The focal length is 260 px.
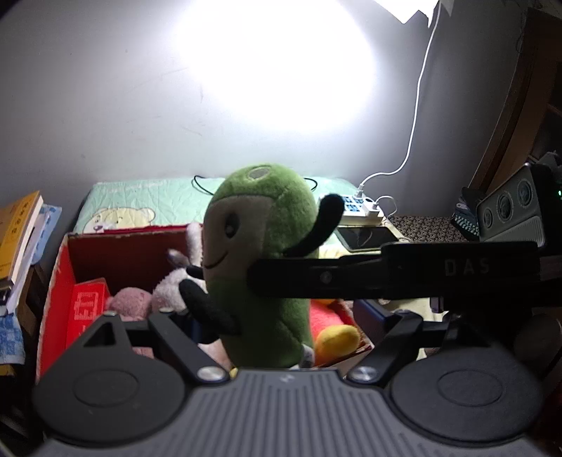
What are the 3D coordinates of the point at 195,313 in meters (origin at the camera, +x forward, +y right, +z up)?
(0.110, -0.043, -0.036)

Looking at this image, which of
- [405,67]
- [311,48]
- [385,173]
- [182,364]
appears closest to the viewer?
[182,364]

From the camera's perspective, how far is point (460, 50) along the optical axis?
0.643 metres

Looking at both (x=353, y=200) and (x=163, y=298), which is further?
(x=353, y=200)

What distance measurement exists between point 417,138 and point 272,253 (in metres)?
0.953

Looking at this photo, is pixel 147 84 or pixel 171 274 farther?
pixel 147 84

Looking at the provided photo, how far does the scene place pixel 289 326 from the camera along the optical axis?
0.123m

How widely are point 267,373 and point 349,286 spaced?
0.052 m

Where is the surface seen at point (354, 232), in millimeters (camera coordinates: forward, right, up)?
(588, 148, 1)

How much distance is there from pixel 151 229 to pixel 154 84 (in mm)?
395

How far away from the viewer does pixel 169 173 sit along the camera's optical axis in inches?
23.47

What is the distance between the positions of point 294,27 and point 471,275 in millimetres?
646

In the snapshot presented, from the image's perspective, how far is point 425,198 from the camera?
3.608ft

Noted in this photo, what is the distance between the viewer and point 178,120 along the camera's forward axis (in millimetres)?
526

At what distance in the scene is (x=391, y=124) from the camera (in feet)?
2.529

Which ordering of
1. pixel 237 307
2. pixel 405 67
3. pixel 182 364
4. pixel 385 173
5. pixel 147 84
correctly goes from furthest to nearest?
1. pixel 385 173
2. pixel 405 67
3. pixel 147 84
4. pixel 237 307
5. pixel 182 364

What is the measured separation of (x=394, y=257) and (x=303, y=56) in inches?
25.04

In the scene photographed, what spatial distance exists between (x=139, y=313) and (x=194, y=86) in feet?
1.618

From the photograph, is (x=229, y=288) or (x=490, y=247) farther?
(x=229, y=288)

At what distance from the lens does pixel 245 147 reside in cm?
64.2

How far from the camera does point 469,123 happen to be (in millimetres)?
908

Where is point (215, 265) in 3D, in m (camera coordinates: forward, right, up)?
(0.129, -0.038, -0.016)

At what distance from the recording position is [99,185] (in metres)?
0.510
